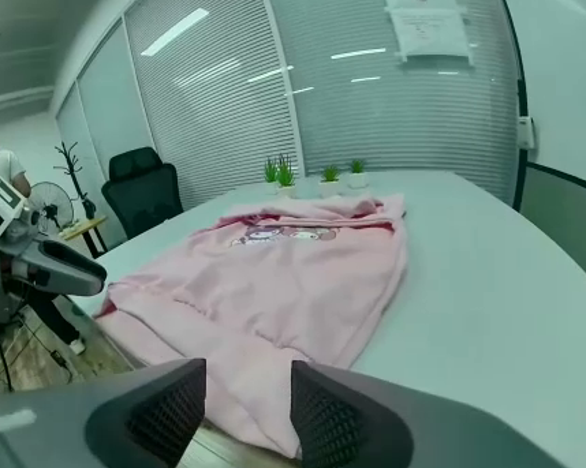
Please report the distance between the lens and point (201, 287). Answer in cm.
Answer:
approx. 22 cm
Please report the distance between the lens and point (138, 161). Answer in cm.
Answer:
approx. 109 cm
Please report the distance between the lens and point (174, 88). Answer in cm.
Answer:
approx. 110 cm
Please report the distance between the lens and point (200, 127). Answer in cm.
Answer:
approx. 117 cm
Please report the distance between the lens and point (232, 306). Answer in cm.
Answer:
approx. 19 cm
